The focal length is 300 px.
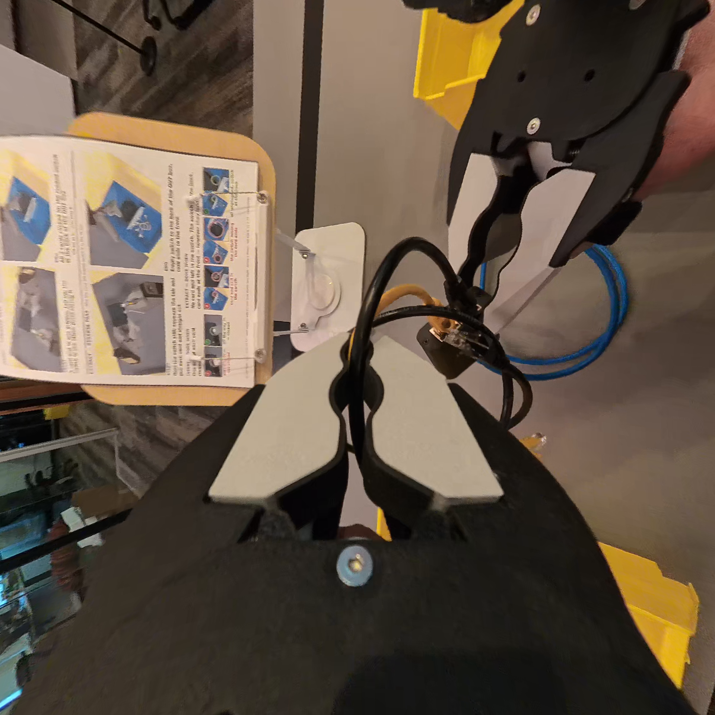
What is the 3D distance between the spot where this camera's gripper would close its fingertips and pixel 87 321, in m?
0.40

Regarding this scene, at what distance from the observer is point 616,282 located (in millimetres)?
309

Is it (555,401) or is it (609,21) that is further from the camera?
(555,401)

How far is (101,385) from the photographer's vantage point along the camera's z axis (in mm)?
382

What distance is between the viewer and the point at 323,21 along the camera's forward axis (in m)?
0.50

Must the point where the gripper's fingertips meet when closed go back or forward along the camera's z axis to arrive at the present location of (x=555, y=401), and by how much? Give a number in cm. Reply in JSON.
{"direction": "forward", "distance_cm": 20.8}

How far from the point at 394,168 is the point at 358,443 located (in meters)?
0.46

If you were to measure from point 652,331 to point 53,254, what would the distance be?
0.66m

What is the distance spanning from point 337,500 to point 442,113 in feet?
1.40

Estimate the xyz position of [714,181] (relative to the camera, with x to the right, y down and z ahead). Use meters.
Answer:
(0.317, -0.156, 0.266)

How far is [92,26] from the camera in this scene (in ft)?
9.55

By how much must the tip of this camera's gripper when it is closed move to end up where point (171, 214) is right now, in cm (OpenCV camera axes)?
(-22.5, -16.3, 22.1)

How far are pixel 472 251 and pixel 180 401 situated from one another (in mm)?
396

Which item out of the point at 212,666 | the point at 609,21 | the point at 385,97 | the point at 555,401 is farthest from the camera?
the point at 385,97

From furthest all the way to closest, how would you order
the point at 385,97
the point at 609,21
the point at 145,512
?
the point at 385,97, the point at 609,21, the point at 145,512

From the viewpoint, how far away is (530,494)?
63 mm

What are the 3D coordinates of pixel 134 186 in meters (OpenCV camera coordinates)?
(-0.262, -0.201, 0.352)

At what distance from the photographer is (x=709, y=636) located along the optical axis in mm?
293

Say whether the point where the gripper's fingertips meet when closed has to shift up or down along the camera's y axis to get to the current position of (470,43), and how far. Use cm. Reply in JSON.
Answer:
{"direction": "up", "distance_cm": 37.1}

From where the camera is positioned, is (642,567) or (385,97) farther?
(385,97)

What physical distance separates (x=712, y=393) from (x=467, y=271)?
285mm

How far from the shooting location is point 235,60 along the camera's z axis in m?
1.71

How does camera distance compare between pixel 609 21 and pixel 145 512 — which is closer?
pixel 145 512

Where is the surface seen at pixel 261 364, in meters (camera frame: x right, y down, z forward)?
(-0.131, 0.009, 0.407)

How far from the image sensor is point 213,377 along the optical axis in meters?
0.40

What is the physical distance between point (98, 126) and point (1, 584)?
23.722ft

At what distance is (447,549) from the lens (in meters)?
0.05
